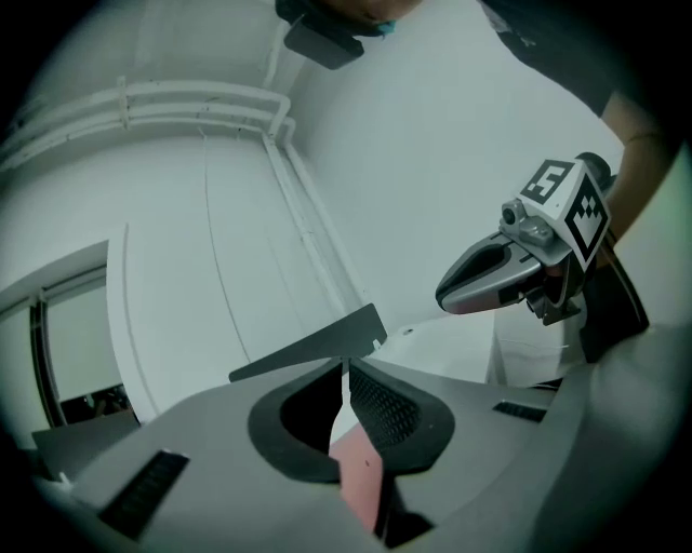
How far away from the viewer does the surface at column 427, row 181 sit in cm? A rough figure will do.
79 cm
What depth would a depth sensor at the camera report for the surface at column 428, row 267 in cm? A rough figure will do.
90 cm
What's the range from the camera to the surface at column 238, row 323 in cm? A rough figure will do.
66 cm
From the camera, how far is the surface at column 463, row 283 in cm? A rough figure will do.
14 cm
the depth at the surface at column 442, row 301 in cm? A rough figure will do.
15 cm
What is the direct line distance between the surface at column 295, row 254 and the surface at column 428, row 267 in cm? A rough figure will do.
81 cm
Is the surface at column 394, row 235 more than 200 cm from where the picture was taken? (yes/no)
no
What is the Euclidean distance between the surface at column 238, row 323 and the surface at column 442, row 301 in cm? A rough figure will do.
80 cm
